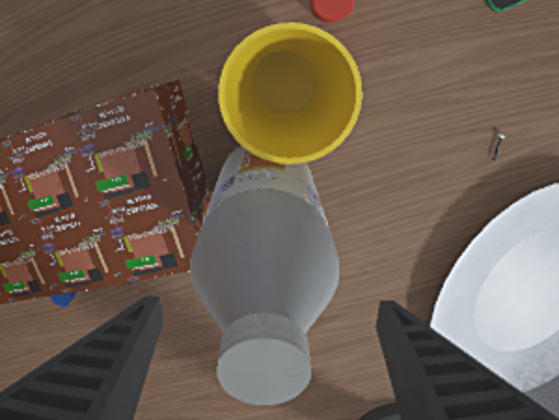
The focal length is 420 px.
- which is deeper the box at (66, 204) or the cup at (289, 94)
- the cup
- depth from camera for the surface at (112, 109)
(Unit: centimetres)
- 22.5cm
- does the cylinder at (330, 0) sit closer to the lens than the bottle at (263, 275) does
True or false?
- false
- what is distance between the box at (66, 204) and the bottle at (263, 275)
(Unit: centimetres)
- 16.7cm
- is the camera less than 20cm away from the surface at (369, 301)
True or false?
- false
